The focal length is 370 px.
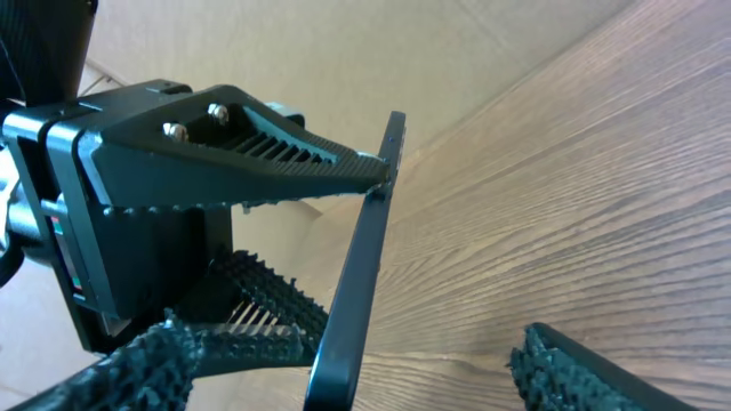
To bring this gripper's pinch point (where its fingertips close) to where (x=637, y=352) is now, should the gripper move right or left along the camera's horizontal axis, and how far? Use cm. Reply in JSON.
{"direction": "right", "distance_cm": 16.3}

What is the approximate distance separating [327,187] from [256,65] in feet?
2.062

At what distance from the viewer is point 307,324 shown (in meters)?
0.157

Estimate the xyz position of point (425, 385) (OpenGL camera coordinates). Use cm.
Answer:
(6.0, -17.2, -34.9)

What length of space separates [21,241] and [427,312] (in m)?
0.354

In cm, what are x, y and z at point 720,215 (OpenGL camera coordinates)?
(21.4, -0.7, -22.0)

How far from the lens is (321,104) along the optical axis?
2.227 feet

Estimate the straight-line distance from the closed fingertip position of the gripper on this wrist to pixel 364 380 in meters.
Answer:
0.383

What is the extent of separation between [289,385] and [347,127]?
1.523 ft

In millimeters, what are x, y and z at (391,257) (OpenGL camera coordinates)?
(43, -80, -552)

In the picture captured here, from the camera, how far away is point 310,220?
1.093 meters

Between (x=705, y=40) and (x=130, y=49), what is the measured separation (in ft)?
2.899

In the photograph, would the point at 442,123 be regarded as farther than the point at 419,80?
Yes

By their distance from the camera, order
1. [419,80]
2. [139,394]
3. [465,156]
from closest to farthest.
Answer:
[139,394] < [465,156] < [419,80]

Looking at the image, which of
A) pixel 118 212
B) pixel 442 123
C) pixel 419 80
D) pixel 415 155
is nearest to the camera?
pixel 118 212

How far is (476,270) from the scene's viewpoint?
37.6 centimetres

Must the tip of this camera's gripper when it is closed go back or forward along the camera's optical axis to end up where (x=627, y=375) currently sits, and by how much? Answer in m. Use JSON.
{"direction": "back", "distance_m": 0.029}

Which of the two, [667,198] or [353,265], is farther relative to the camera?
[667,198]

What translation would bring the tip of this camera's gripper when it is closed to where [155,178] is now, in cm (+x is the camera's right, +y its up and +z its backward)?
(-5.5, 4.2, -0.4)

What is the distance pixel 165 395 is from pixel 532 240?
0.321m

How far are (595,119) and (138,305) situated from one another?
1.274ft

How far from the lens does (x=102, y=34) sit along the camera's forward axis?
733mm

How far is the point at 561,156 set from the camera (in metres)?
0.359

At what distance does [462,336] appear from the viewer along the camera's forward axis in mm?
344

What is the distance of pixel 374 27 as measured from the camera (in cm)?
52.6

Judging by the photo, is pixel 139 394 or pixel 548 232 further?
pixel 548 232

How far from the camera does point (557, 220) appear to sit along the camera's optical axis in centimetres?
32.1
